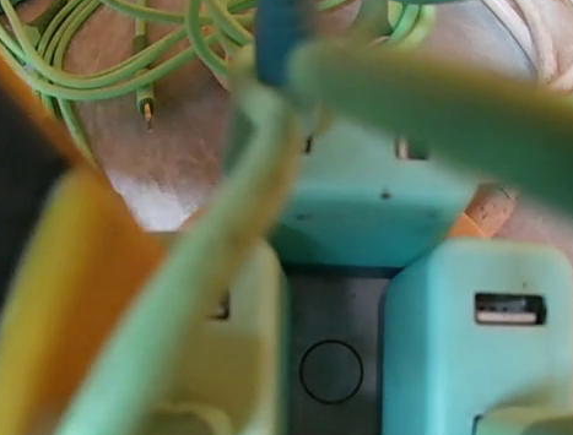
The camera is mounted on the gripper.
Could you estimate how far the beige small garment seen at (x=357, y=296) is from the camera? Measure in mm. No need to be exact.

No beige small garment in view, so I can't say.

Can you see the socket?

yes

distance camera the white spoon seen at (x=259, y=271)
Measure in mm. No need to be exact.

The camera can't see the white spoon from here.

